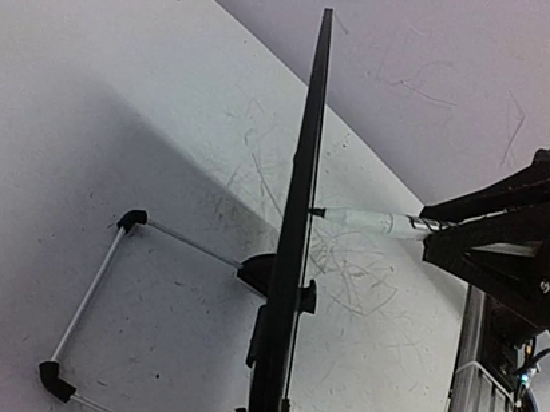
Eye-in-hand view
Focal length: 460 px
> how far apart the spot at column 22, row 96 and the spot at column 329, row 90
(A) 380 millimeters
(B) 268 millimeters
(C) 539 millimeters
(C)
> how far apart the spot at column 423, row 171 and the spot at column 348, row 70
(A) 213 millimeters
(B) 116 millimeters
(A)
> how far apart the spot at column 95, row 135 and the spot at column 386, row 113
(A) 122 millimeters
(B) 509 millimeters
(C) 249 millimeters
(B)
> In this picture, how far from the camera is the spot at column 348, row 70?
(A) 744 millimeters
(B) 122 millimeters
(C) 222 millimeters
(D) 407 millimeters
(A)
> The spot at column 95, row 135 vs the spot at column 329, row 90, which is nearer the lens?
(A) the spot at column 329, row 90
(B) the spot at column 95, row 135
(B)
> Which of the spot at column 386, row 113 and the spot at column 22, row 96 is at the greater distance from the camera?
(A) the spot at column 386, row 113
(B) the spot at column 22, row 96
(A)
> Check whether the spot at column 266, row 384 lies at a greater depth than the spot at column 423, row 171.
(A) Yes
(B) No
(B)
